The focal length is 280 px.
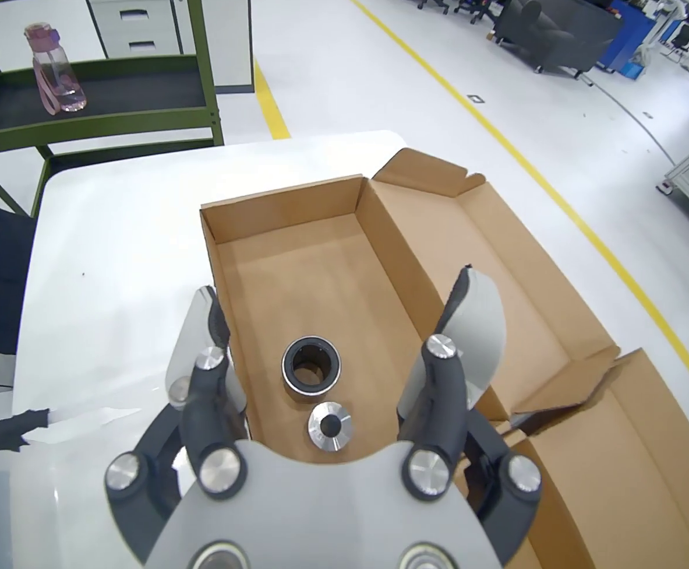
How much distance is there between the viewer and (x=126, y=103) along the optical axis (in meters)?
0.75

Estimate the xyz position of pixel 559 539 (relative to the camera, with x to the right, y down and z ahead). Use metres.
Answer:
(0.187, 0.222, 0.224)

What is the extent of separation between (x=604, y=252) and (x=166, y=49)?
2.48 meters

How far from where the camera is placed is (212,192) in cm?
40.6

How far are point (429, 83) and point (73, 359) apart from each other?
2418 mm

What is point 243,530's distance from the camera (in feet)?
0.16

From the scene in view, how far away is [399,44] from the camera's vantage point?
7.270 ft

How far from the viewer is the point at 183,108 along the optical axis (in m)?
0.71

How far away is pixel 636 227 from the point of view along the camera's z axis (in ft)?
4.85

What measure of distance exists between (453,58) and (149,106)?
2506 mm

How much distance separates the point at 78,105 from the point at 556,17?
3345 mm

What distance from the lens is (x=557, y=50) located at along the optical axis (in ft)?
7.19

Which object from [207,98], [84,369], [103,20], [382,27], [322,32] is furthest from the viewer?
[382,27]

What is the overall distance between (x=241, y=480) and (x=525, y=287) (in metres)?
0.45

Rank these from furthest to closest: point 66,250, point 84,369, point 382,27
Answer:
point 382,27 > point 66,250 > point 84,369

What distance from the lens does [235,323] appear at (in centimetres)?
31.2

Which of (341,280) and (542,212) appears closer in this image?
(341,280)

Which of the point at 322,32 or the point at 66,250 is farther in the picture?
the point at 322,32

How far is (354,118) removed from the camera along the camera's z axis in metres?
1.58

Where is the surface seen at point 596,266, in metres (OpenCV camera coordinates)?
(1.197, -0.083, 1.278)

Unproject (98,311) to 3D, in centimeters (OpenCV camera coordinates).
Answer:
(-28.4, 3.1, 30.4)

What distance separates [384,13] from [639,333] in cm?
332.8
